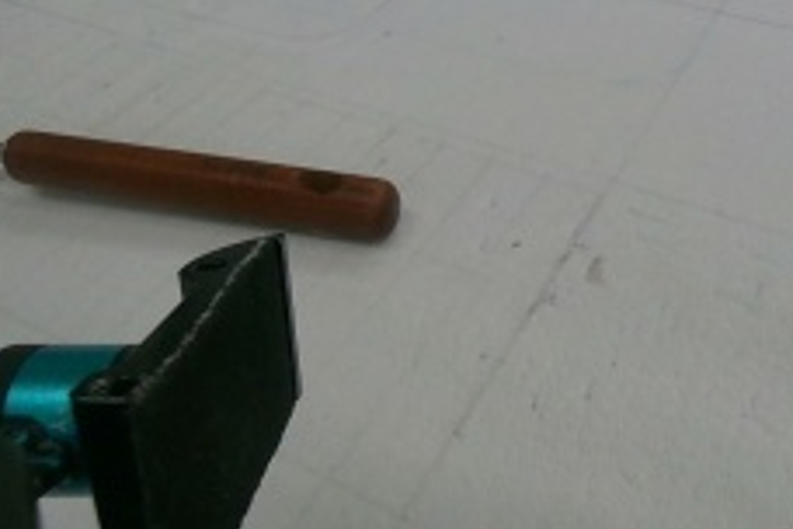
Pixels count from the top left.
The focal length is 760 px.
[request] Would a 4 centimetres slot accommodate the handle widthwise?
[reply] Yes
[request] What is the longest measurement of the handle (cm)?
[reply] Roughly 12.7 centimetres at its longest.
[request] How far from the camera would you say the handle is (cm)?
[reply] 22.6 centimetres from the camera.
